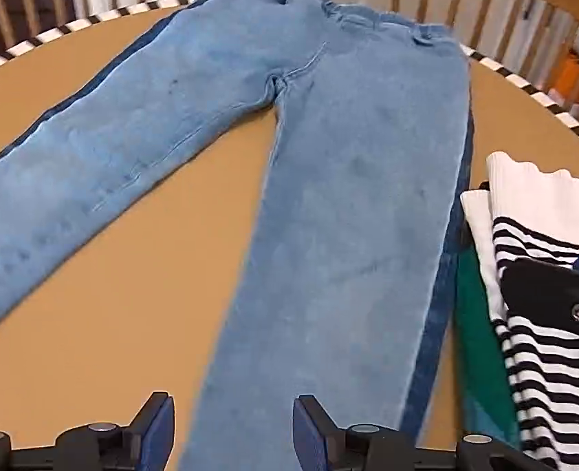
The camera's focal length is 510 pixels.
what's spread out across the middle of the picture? a pair of light blue jeans
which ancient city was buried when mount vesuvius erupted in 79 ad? pompeii
Camera distance of the point @ (104, 348)? No need to be exact. 328 mm.
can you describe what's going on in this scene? a pair of light blue jeans is laid out with the legs apart on a tan surface that has a black and white striped edge. some folded fabric in white, black stripes and green sits on the right. dark gripper fingers poke in along the bottom.
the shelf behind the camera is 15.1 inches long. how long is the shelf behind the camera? the shelf is 15.1 inches long.
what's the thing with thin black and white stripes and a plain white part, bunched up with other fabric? it's a piece of folded striped cloth, probably clothing.
Distance, the jeans @ (318, 243) to the point @ (104, 348)? No need to be exact. 180 mm.
